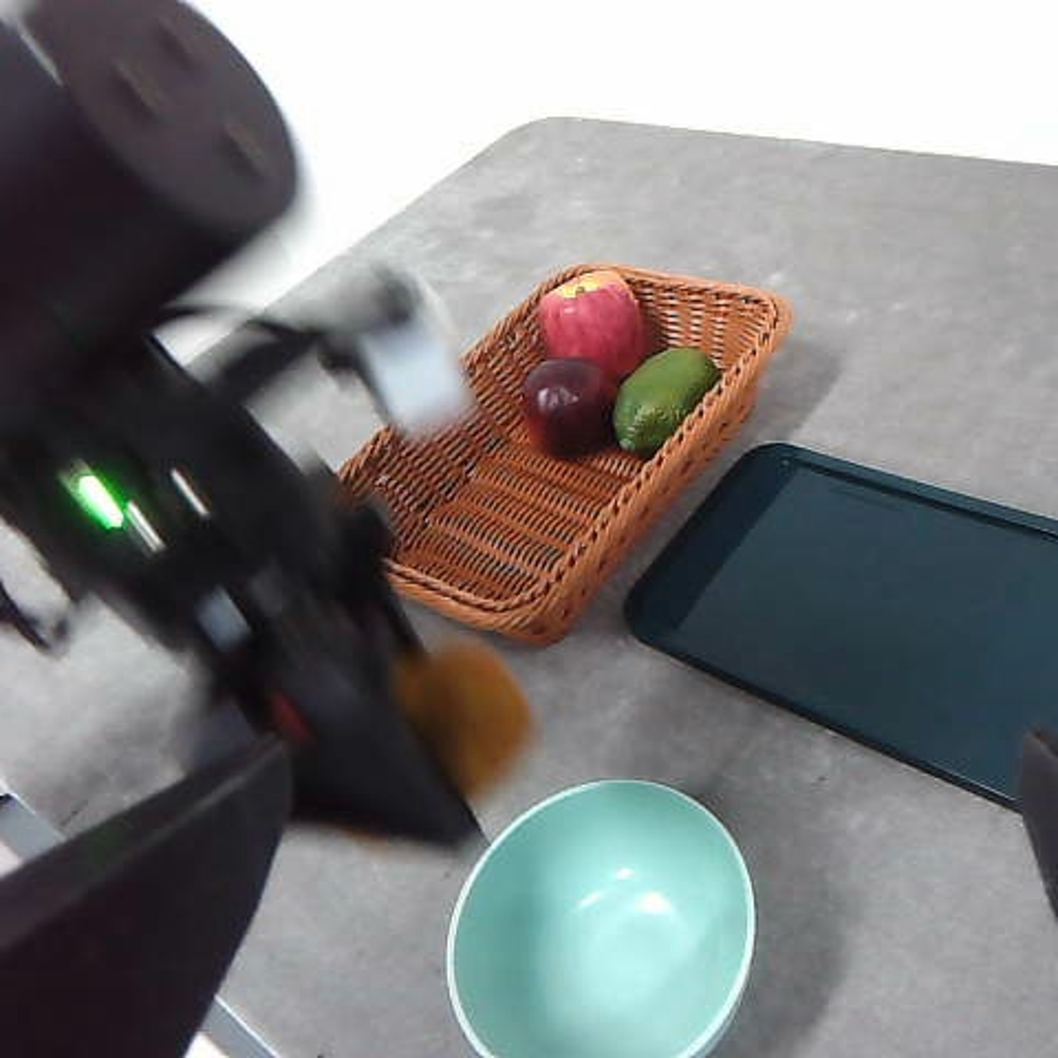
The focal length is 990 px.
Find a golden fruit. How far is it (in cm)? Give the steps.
Position in the image: (466, 719)
Opposite edges: (428, 651), (512, 770)
Apparent size = sqrt((512 - 428)^2 + (770 - 651)^2) = 146 px
Real size ≈ 4.6 cm
Depth = focal length * real size / apparent size = 990 * 4.6 / 146 = 31.2 cm
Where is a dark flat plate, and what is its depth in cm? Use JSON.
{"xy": [922, 618], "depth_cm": 50.6}
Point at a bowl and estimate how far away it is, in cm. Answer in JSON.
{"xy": [602, 929], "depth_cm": 43.1}
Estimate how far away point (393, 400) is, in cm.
29.2
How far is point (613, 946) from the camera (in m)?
0.42
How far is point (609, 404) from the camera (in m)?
0.61
